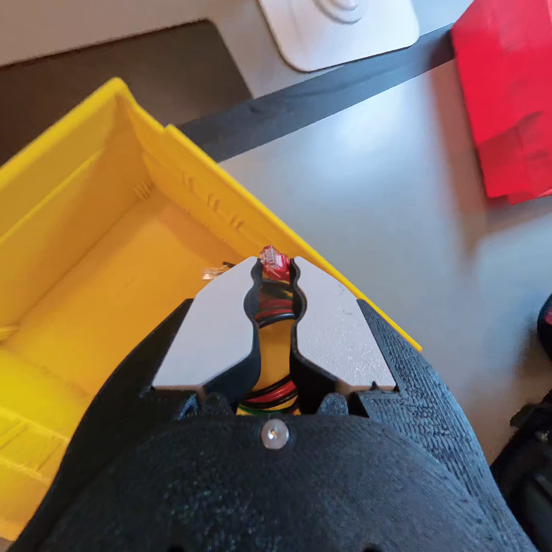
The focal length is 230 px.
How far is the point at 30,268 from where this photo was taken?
0.538 ft

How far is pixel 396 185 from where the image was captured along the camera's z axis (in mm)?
316

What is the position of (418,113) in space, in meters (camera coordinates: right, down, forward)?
(0.203, -0.232, 0.330)

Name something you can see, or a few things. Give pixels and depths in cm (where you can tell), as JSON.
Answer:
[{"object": "yellow bin", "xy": [89, 239], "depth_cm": 19.9}, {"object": "red bin", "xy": [507, 98], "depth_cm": 31.0}, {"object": "clear plug", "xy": [212, 272]}, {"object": "red ethernet cord", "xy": [274, 262]}]

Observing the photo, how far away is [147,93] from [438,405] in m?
0.32

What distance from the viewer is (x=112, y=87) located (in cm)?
12.8

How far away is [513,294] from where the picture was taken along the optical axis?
381mm

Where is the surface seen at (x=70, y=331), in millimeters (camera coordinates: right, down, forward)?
(-179, 48, 202)

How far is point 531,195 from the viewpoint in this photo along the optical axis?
1.031 ft

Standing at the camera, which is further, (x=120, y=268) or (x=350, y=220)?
(x=350, y=220)

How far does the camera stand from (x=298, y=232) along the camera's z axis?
272 mm

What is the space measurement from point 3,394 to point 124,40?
1.037 feet

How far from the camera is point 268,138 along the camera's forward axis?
26.3 cm

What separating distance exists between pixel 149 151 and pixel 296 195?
15.5cm

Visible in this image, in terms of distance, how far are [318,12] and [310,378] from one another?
41.1 centimetres

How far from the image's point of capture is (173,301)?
0.23 metres

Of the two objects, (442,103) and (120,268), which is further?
(442,103)

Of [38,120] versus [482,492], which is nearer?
[482,492]
